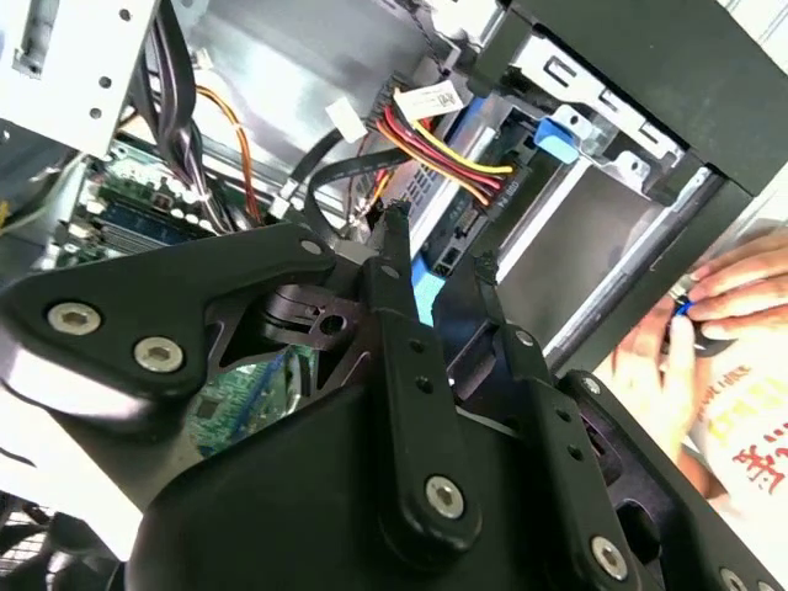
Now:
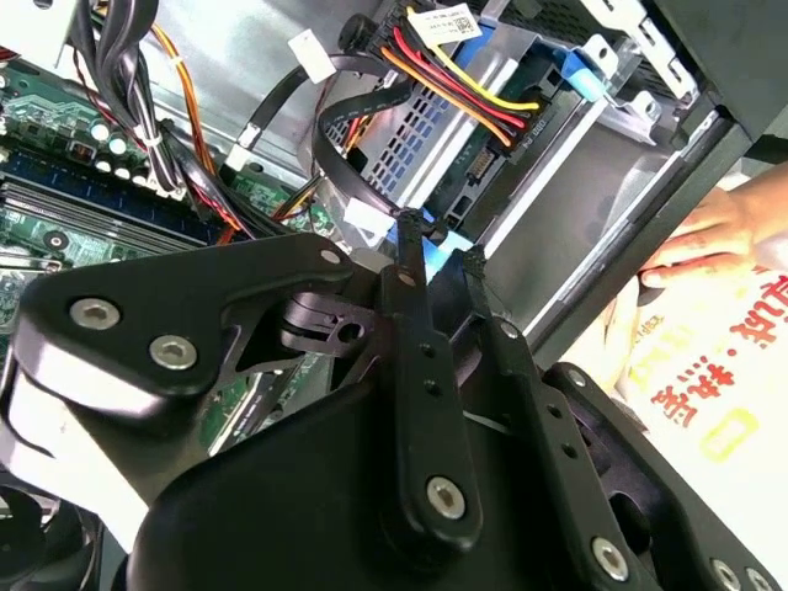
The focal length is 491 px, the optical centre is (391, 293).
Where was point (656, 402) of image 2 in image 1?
[738, 461]
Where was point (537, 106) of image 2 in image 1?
[511, 169]
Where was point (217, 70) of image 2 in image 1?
[274, 132]
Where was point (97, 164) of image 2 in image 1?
[173, 211]
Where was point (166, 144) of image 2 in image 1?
[219, 197]
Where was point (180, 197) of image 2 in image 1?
hidden
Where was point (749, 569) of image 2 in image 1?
on the gripper
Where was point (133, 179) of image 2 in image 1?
[200, 223]
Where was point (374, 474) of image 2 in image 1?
on the gripper
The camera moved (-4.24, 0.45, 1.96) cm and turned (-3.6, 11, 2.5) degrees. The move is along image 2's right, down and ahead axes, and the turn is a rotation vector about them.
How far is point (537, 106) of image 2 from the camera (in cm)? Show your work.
Match in image 1: (511, 169)
Lens distortion: small
Corrected for the turn = (511, 169) rotated by (3.6, -11, -2.5) degrees = (410, 136)
Parallax in x = 410 - 537 = -127 px
Pixels from centre = 410 - 391 = 19 px
Depth = (focal length * move right - pixels from centre * move ahead) / parallax = (491 * (-4.24) - 19 * 1.96) / (-127) = (-2081.84 - 37.24) / (-127) = -2119.08 / (-127) = 16.7 cm
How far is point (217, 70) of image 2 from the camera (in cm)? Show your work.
Match in image 1: (274, 132)
Lens distortion: small
Corrected for the turn = (274, 132) rotated by (3.6, -11, -2.5) degrees = (155, 92)
Parallax in x = 155 - 217 = -62 px
Pixels from centre = 155 - 391 = -236 px
Depth = (focal length * move right - pixels from centre * move ahead) / parallax = (491 * (-4.24) - (-236) * 1.96) / (-62) = (-2081.84 - (-462.56)) / (-62) = -1619.28 / (-62) = 26.1 cm
